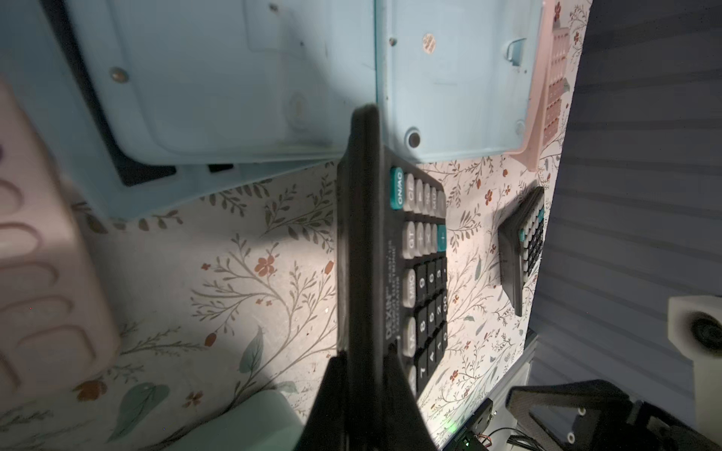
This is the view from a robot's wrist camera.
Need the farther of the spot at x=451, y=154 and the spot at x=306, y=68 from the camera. The spot at x=451, y=154.
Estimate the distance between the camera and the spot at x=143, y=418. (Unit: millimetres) 141 mm.
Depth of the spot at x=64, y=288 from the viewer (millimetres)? 96 mm.
